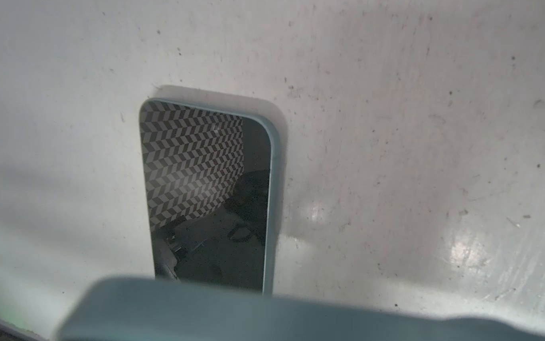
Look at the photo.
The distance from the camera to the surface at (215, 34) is 12.2 cm.
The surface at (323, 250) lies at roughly 12.4 cm from the camera.
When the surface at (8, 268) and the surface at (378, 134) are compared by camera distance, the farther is the surface at (8, 268).
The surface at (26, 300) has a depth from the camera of 24.1 cm.
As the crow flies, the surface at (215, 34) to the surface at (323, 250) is 10.2 cm.
